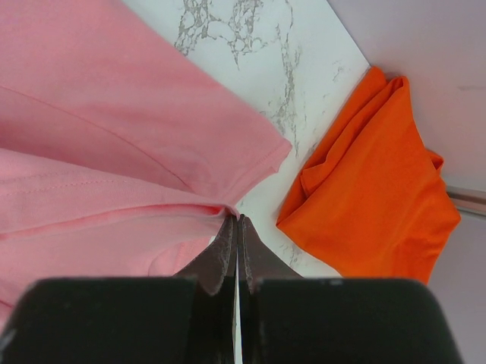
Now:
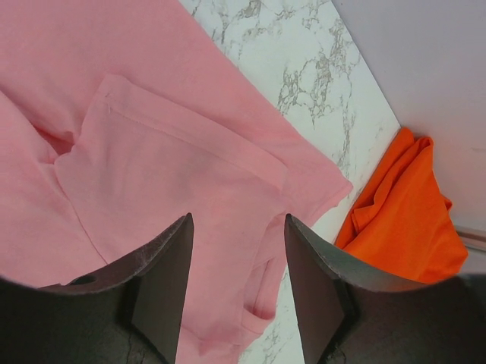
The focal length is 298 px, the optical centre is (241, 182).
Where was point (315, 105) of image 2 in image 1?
[237, 38]
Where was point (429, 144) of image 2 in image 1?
[402, 85]
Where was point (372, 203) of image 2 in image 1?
[324, 161]
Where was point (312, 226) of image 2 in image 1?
[246, 191]
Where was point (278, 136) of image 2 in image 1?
[182, 79]
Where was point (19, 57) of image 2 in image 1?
out of view
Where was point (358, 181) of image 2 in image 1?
[311, 135]
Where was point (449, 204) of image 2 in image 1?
[440, 161]
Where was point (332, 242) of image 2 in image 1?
[277, 209]
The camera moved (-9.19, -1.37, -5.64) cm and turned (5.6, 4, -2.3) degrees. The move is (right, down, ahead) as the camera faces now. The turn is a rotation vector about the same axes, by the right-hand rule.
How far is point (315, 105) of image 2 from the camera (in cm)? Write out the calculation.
In image 1: (237, 38)
Lens distortion: small
Corrected for the turn = (237, 38) rotated by (-5.6, -4, 2.3) degrees = (222, 72)
Disparity in x = 222 - 315 = -93 px
Pixels from centre = 222 - 241 = -19 px
Depth = (focal length × move right - pixels from centre × move ahead) / disparity = (298 × (-9.19) - (-19) × (-5.64)) / (-93) = (-2738.62 - 107.16) / (-93) = -2845.78 / (-93) = 30.6 cm
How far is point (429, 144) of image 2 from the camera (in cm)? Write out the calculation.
In image 1: (402, 85)
Lens distortion: small
Corrected for the turn = (402, 85) rotated by (-5.6, -4, 2.3) degrees = (375, 125)
Disparity in x = 375 - 429 = -54 px
Pixels from centre = 375 - 241 = 134 px
Depth = (focal length × move right - pixels from centre × move ahead) / disparity = (298 × (-9.19) - 134 × (-5.64)) / (-54) = (-2738.62 - (-755.76)) / (-54) = -1982.86 / (-54) = 36.7 cm
